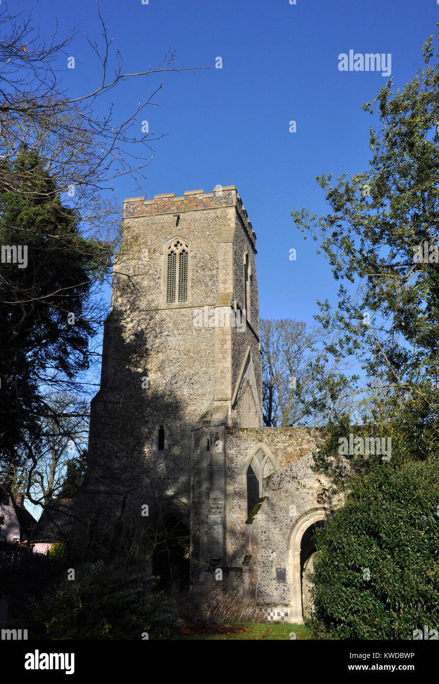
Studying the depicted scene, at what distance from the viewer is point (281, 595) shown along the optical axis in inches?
621

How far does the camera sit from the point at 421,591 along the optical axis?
8641 mm

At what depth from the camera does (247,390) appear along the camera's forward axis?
23453mm

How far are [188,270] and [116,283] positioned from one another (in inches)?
118

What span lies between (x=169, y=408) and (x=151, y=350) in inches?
95.5

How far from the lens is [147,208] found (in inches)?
950

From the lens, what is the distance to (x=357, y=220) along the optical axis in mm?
14500

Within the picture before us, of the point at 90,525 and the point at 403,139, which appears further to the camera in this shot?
the point at 90,525

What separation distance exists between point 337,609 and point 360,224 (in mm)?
8911

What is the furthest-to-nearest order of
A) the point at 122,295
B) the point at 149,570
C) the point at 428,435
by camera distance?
the point at 122,295 > the point at 149,570 > the point at 428,435

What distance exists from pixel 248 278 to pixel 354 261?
36.9ft

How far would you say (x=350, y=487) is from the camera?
556 inches

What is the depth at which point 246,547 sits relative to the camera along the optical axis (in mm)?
16641

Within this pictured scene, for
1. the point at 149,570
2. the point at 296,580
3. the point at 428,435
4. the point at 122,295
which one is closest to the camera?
the point at 428,435

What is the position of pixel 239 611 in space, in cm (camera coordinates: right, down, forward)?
(51, 692, 1502)

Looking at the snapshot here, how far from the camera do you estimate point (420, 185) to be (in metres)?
13.7

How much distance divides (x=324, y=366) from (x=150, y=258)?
11.8 m

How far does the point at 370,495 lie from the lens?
412 inches

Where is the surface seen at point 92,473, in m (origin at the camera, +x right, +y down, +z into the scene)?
(-4.52, 4.68, 20.78)

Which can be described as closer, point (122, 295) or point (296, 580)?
point (296, 580)

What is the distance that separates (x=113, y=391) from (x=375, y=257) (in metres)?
11.8

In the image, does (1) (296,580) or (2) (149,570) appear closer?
(1) (296,580)

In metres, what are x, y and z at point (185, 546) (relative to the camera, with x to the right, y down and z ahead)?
(-1.10, 6.71, 19.14)
